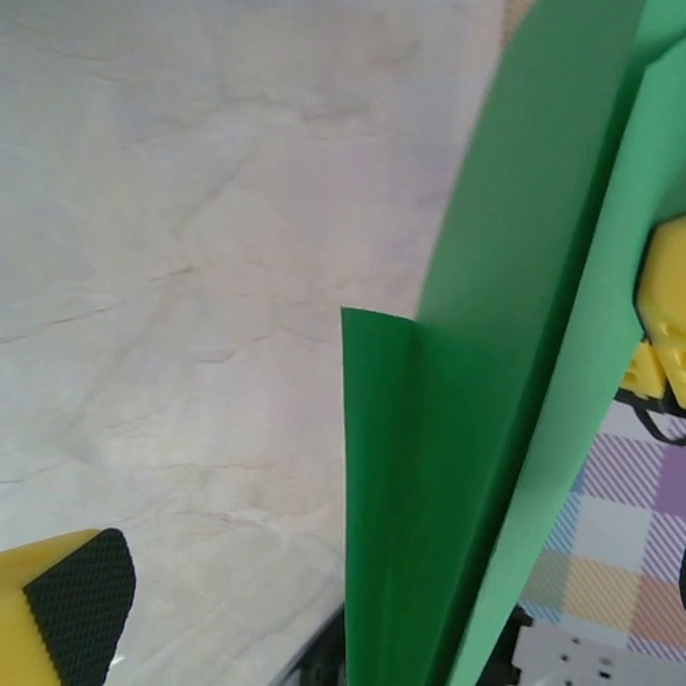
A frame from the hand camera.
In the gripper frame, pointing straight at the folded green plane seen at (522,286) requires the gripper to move up.
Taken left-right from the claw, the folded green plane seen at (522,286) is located 2 cm to the right.
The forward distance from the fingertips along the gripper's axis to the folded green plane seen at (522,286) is 2 cm.
